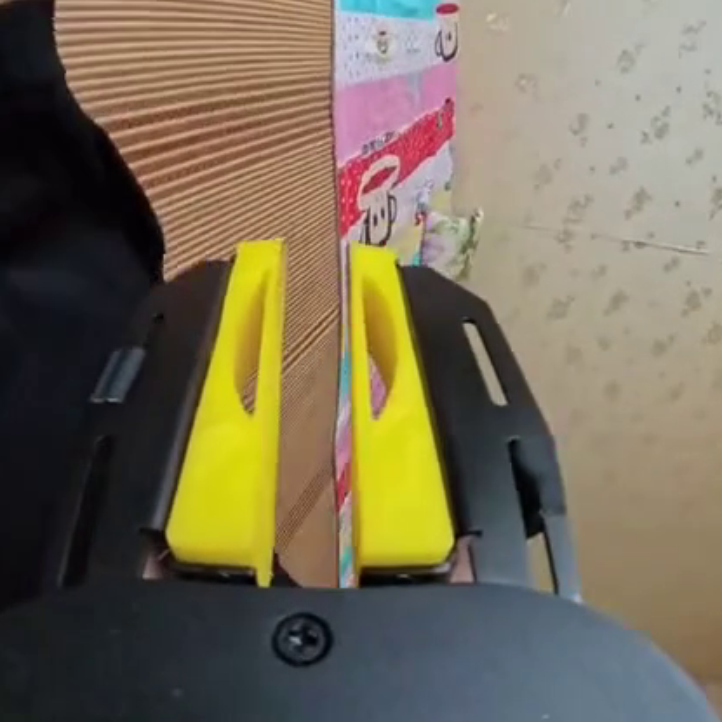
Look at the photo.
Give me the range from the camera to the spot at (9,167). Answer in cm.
Its depth is about 21.0 cm.
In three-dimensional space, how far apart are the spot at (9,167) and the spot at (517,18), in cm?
The distance is about 127.7 cm.
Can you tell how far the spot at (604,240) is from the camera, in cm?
About 124.7 cm from the camera.
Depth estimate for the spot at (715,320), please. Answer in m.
I'd say 1.241 m.
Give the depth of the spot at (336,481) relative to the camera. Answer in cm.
About 101.3 cm from the camera.
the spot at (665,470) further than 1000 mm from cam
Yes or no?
yes
